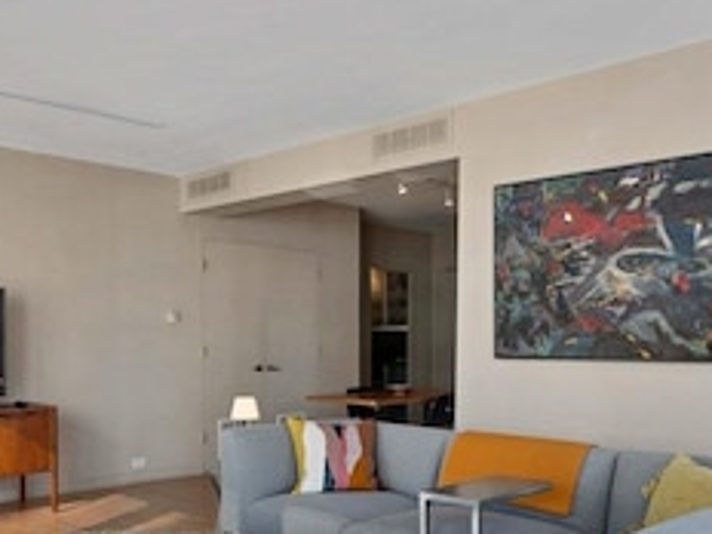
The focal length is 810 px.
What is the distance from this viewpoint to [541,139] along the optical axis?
184 inches

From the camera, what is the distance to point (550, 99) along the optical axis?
467cm

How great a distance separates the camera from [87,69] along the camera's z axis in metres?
4.47

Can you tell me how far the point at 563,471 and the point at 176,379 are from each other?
4.27 m

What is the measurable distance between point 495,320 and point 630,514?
156cm

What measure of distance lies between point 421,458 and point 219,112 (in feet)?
8.42

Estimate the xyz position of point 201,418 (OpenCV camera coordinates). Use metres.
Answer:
(-1.43, 1.42, 7.24)

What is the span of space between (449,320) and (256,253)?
3400 mm

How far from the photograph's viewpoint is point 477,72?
4566mm

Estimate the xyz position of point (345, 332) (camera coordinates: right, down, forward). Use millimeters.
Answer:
(-139, 742, 8554)

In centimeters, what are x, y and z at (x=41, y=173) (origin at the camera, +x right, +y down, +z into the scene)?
(-248, -69, 637)

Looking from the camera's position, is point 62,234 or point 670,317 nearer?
point 670,317

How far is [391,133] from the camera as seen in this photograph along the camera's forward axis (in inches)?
216

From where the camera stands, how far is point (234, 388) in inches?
297

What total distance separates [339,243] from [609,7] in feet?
16.6

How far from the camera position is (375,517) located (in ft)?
12.2

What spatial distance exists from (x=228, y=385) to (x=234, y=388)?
8 cm

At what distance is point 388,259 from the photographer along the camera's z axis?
972cm

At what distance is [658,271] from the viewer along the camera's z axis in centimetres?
413

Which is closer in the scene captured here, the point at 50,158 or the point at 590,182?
the point at 590,182
